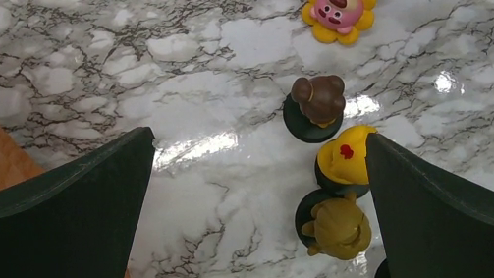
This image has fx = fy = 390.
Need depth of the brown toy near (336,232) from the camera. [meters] 0.234 m
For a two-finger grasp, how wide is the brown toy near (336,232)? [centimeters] 3.6 cm
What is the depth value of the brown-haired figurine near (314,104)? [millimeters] 250 mm
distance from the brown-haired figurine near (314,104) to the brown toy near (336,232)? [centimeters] 8.0 cm
